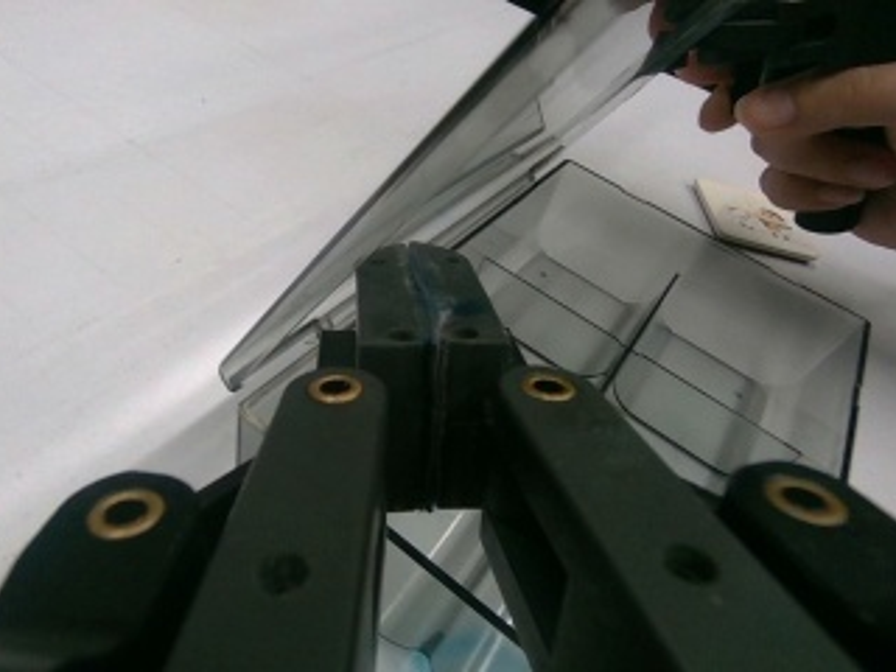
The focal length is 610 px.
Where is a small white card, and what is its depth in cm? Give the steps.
Position in the image: (751, 225)
Edge pixels: (704, 206), (810, 235)
Span in pixels = √((810 − 704)² + (235 − 206)²) = 110 px
True span ≈ 6.3 cm
Distance = focal length × true span ÷ span in pixels = 610 × 6.3 ÷ 110 = 34.9 cm
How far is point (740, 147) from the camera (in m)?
0.426
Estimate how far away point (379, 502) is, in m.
0.062
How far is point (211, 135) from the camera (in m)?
0.284
